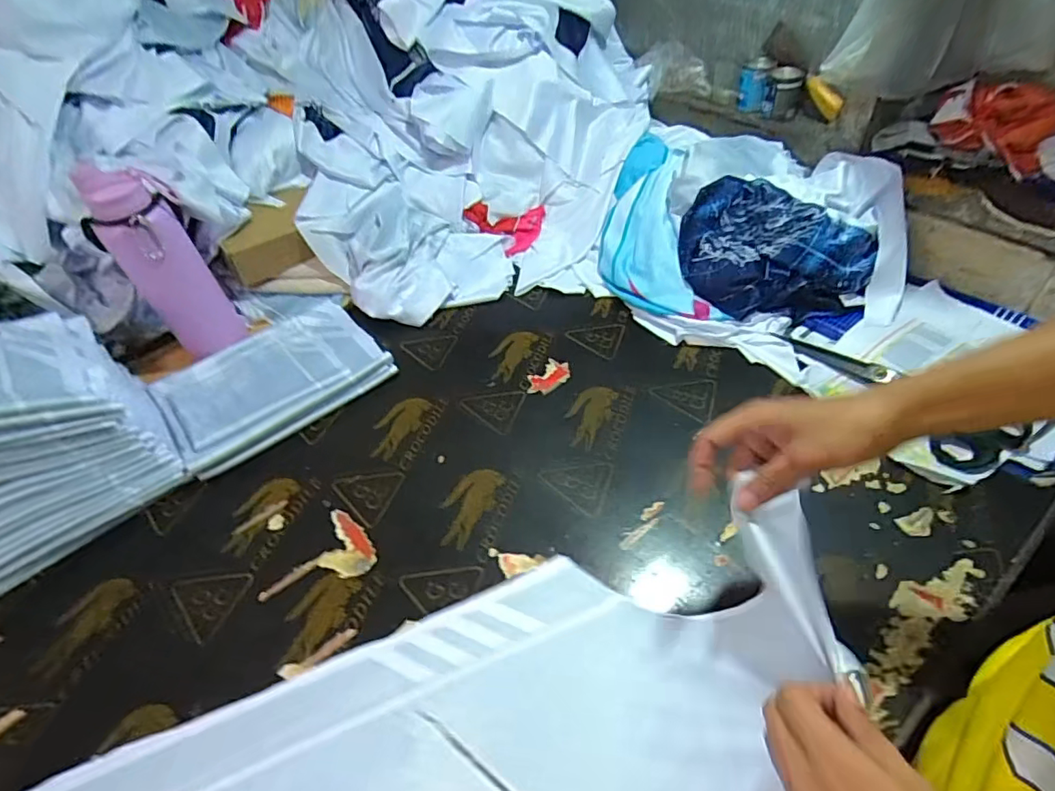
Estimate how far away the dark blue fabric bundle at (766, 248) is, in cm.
77.6
